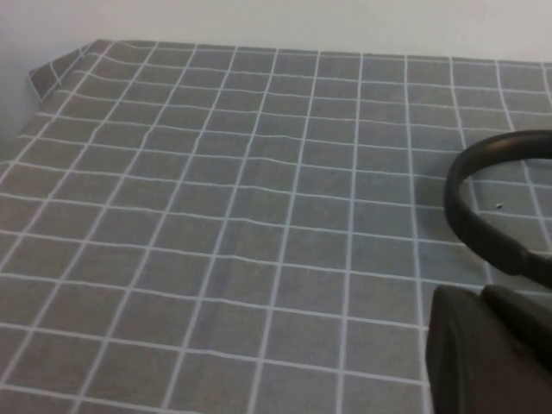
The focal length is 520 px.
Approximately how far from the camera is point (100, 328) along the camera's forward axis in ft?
1.12

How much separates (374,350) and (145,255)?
0.587 ft

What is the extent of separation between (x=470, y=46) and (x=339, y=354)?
0.45 meters

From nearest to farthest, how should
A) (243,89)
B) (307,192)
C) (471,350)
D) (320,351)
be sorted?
(471,350) < (320,351) < (307,192) < (243,89)

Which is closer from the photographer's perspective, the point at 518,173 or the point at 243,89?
the point at 518,173

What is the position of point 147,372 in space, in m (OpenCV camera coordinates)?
(-0.078, 0.096, 0.317)

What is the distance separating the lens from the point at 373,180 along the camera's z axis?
0.45 metres

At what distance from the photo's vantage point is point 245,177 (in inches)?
18.12

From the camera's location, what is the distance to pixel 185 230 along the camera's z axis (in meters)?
0.41

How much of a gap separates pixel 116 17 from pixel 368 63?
1.037ft

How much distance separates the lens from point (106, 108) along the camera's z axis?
1.828 ft

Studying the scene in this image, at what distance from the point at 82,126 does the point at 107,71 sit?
0.12 metres

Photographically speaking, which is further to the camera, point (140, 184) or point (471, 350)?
point (140, 184)

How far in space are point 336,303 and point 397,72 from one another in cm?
34.6

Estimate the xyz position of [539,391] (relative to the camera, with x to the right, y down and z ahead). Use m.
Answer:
(0.036, 0.025, 0.073)

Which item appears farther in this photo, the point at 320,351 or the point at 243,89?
the point at 243,89

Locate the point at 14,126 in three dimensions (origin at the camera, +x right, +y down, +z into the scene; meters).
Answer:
(-0.392, -0.128, 0.788)

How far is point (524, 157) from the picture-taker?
0.47 m

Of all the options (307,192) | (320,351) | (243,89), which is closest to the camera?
(320,351)

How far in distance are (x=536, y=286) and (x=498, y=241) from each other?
41mm

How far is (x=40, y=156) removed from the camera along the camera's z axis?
0.49 m

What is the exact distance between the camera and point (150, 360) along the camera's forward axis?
324mm

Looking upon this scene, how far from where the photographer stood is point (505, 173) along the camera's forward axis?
0.46 meters
